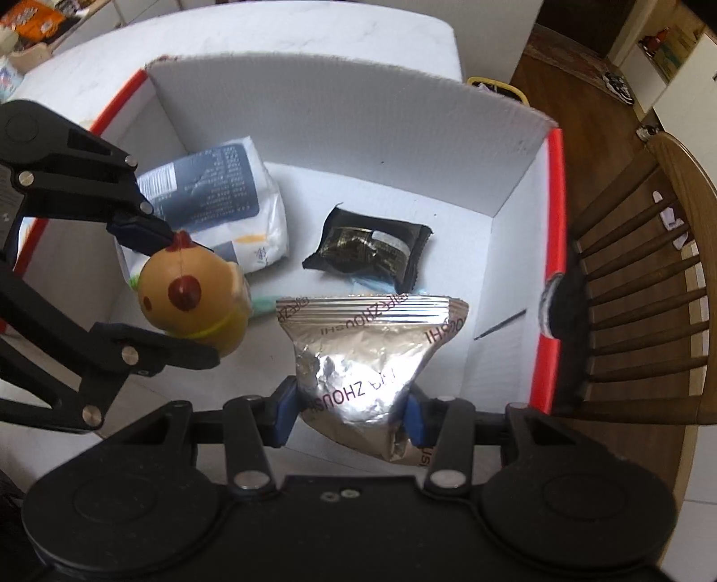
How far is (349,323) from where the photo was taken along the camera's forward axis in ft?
0.392

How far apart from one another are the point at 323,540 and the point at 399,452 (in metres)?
0.082

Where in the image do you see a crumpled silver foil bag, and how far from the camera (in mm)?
(368,354), 113 mm

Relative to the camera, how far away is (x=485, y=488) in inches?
1.88

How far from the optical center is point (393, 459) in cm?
10.9

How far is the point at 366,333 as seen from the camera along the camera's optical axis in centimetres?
11.6

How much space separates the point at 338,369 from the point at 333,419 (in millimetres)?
23

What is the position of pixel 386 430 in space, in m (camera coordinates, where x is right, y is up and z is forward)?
(0.013, -0.054, 0.107)

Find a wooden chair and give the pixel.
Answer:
[645, 287]

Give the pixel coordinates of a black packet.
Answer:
(372, 249)

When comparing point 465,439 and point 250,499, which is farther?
point 465,439

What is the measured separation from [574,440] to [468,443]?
0.126ft

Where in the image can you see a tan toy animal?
(188, 296)

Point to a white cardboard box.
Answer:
[359,112]

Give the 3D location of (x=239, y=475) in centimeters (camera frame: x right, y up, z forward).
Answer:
(-2.6, -4.1, 5.3)

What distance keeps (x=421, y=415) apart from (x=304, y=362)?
0.055m

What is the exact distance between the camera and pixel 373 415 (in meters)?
0.108

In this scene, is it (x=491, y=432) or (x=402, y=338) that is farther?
(x=402, y=338)

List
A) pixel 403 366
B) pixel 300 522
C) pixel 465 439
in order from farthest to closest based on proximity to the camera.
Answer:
pixel 403 366, pixel 465 439, pixel 300 522

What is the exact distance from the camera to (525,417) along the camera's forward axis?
7.7cm

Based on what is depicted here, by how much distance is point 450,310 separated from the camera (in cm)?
11.1

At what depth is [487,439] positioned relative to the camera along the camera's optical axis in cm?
8.1
